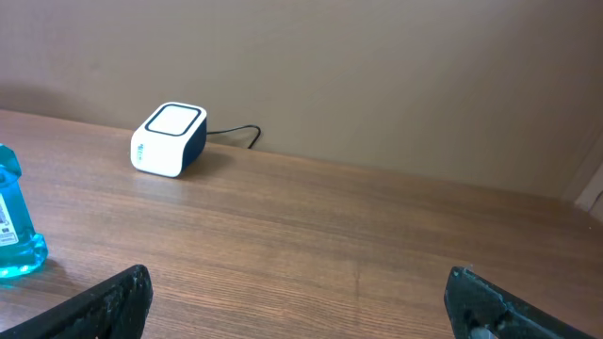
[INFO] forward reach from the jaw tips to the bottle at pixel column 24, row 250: 152 mm
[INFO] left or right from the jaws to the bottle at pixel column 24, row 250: Left
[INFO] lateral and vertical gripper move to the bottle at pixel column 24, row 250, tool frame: 258 mm to the left and 116 mm down
